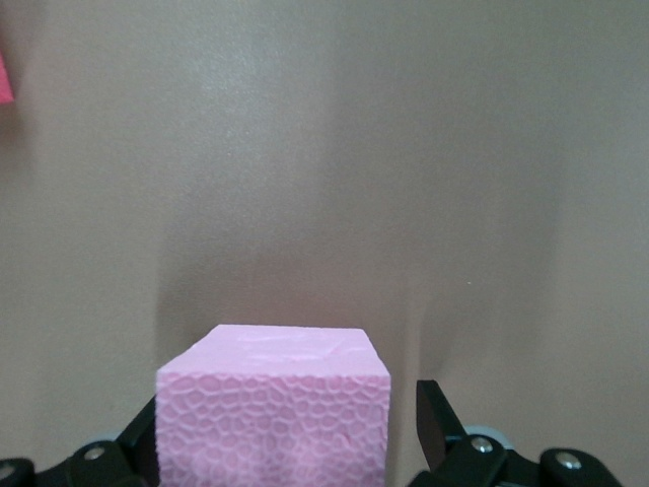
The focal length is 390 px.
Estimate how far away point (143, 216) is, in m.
0.16
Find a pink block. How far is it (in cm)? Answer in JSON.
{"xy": [265, 406], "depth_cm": 9.9}
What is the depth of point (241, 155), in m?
0.16
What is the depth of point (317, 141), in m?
0.16
